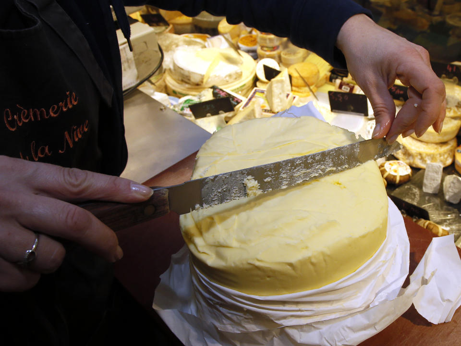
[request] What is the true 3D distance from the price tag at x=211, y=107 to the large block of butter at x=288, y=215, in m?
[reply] It's about 0.374 m.
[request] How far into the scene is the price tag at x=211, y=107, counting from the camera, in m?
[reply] It's about 0.689 m away.
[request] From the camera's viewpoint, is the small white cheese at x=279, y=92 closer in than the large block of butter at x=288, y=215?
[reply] no
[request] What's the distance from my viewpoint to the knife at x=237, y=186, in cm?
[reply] Estimated at 35.5 cm.
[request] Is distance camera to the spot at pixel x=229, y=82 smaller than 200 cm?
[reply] yes
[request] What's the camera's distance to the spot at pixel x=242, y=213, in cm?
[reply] It's roughly 37.1 cm from the lens.
